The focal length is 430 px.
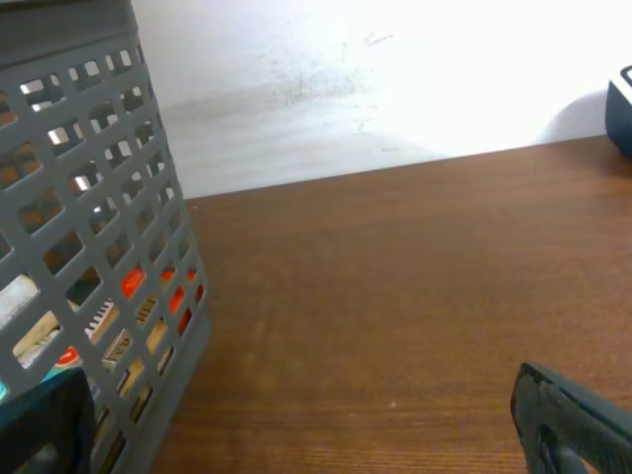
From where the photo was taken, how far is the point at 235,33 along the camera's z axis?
56.0cm

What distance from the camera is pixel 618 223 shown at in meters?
0.395

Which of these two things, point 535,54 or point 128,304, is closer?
point 128,304

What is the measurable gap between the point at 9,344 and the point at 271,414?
17.9 centimetres

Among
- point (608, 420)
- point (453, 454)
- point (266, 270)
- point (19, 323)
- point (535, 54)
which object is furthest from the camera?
point (535, 54)

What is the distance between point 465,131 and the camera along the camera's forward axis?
579 mm

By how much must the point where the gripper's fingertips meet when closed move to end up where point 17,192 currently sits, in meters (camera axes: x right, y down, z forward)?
(-0.128, -0.053, 0.089)

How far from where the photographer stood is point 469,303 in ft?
1.154

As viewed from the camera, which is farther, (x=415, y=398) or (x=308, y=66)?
(x=308, y=66)

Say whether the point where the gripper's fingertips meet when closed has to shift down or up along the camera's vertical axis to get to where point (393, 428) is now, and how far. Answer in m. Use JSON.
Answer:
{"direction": "down", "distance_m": 0.088}

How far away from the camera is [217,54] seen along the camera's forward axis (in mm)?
579

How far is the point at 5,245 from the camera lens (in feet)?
0.608

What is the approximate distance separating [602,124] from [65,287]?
2.019 ft

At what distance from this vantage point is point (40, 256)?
0.196m

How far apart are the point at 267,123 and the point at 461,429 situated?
0.484 meters

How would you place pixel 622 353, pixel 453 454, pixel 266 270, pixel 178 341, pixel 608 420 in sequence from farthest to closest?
1. pixel 266 270
2. pixel 178 341
3. pixel 622 353
4. pixel 453 454
5. pixel 608 420

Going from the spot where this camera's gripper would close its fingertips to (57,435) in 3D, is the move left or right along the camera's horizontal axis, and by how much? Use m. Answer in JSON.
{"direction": "left", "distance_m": 0.049}

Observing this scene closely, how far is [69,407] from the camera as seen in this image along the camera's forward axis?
0.288 ft

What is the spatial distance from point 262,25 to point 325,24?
82 millimetres

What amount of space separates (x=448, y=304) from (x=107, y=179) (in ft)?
0.889

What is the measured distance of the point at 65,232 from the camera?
0.211m

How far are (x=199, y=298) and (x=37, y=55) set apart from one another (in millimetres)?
227

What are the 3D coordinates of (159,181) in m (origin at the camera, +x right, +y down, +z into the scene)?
(-0.114, -0.041, 0.308)

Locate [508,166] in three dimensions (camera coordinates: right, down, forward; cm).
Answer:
(24.1, -8.8, 54.0)

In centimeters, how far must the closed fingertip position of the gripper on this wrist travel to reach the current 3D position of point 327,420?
21.3

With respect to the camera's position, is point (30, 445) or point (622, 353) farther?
point (622, 353)

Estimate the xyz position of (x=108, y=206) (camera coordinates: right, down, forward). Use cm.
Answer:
(-12.5, -1.9, 25.3)
